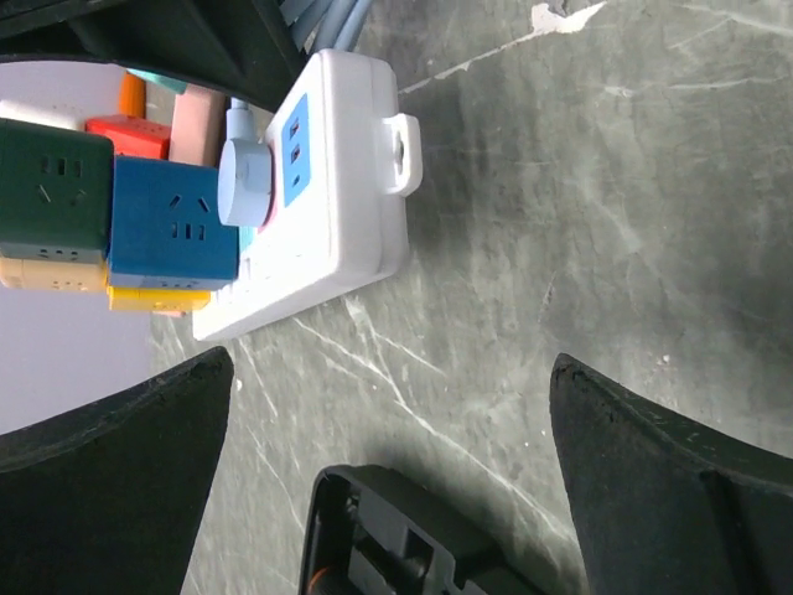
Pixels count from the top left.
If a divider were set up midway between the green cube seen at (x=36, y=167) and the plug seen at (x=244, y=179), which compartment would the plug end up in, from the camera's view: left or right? right
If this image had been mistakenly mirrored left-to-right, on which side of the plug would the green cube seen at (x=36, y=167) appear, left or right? right
